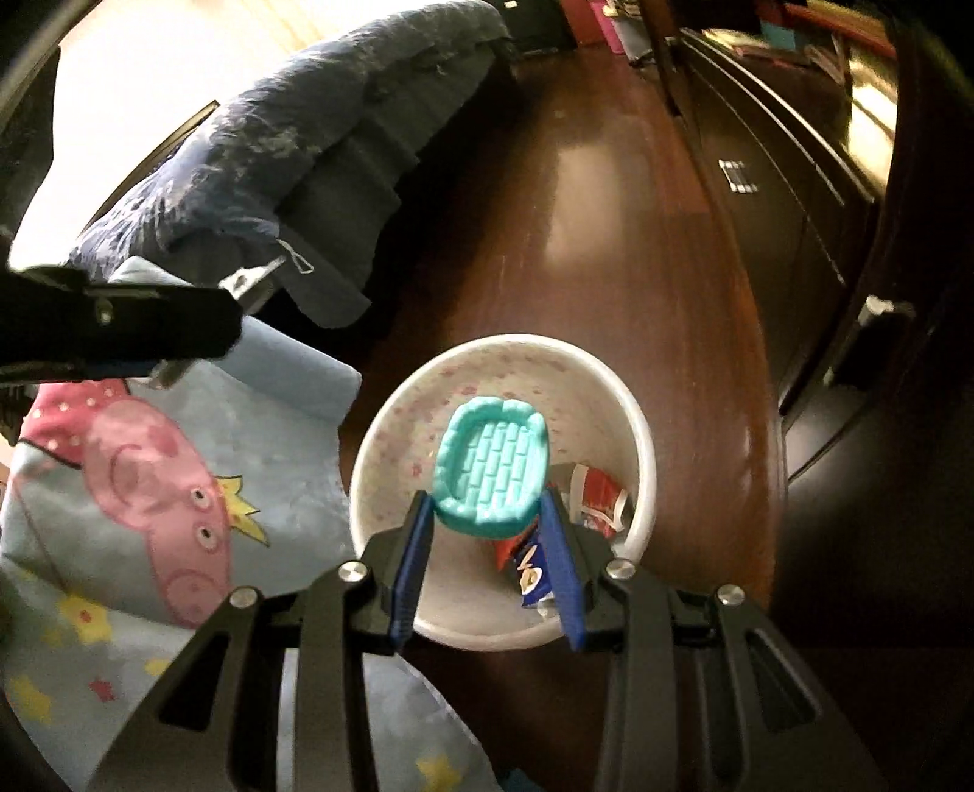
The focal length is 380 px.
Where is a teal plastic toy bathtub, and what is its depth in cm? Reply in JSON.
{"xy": [490, 470], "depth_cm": 13.3}
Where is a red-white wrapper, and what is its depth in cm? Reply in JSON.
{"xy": [600, 497], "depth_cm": 40.0}
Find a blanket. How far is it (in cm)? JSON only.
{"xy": [183, 476], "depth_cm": 18.5}
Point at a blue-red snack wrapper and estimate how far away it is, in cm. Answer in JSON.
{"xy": [527, 567], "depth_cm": 35.4}
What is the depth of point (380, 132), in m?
0.63
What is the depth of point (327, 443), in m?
0.41
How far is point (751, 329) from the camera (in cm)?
44.5
